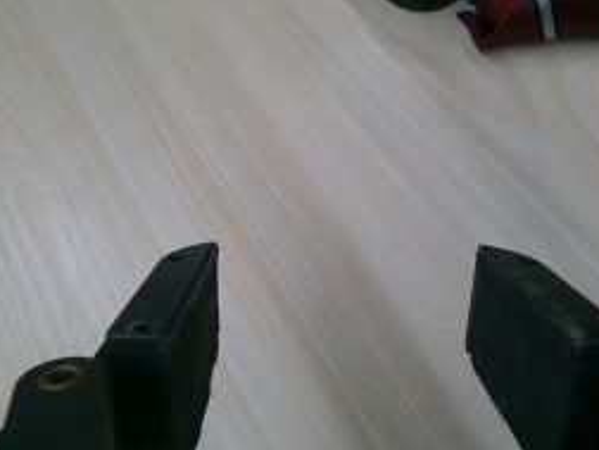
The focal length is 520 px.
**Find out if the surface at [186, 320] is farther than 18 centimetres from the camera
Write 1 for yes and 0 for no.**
0

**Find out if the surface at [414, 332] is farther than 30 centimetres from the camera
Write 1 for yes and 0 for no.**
0

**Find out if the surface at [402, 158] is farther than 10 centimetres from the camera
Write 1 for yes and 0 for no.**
1

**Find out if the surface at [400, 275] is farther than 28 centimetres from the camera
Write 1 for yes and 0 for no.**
0

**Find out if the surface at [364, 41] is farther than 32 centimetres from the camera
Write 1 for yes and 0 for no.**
0

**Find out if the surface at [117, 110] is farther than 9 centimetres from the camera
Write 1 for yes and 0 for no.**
1

